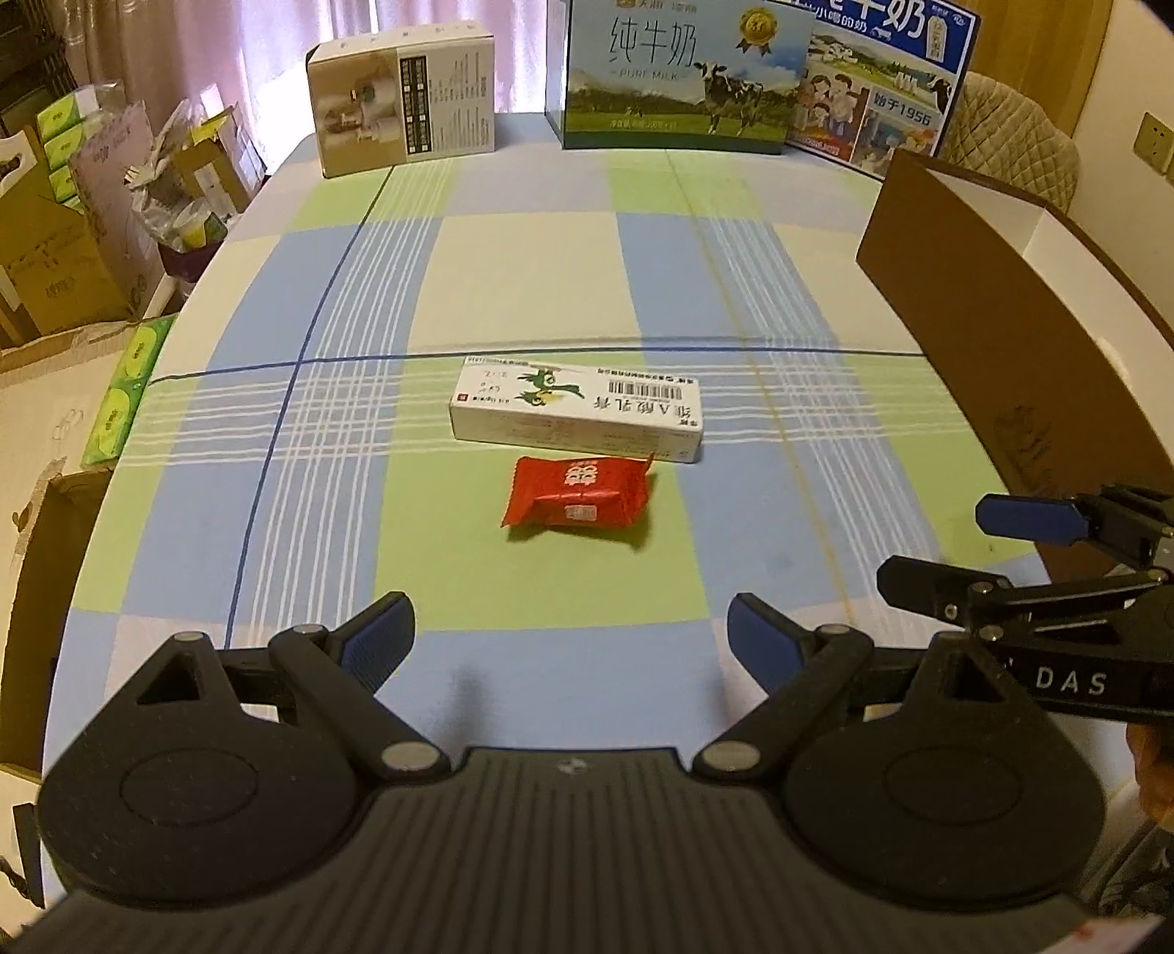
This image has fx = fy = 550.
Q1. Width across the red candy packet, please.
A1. around 2.9 centimetres

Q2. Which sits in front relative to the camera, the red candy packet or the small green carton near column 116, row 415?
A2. the red candy packet

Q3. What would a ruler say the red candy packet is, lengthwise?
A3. around 6.0 centimetres

